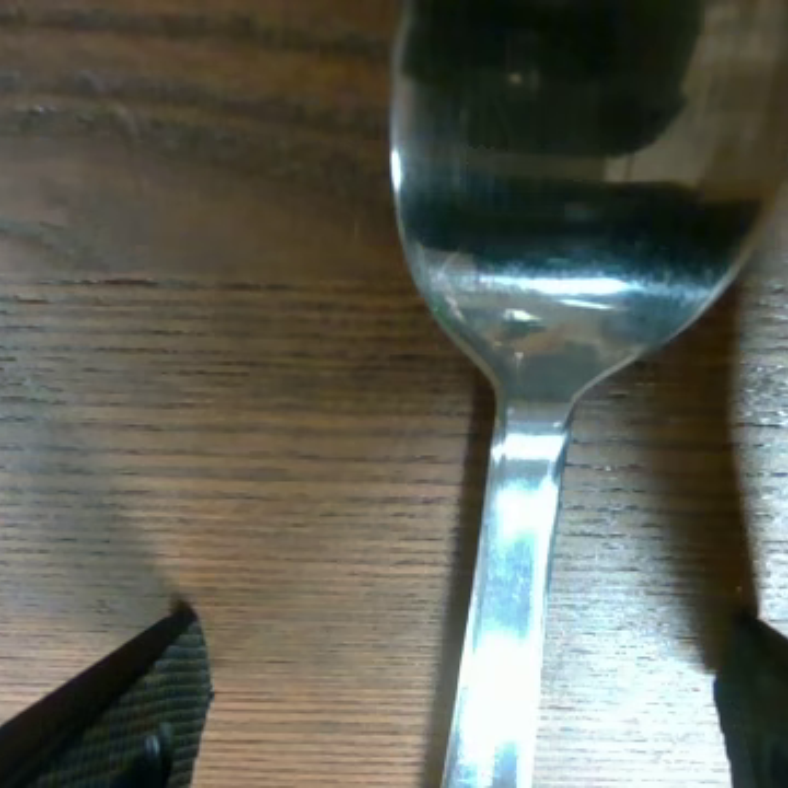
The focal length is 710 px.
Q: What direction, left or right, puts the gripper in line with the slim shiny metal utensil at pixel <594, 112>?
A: right
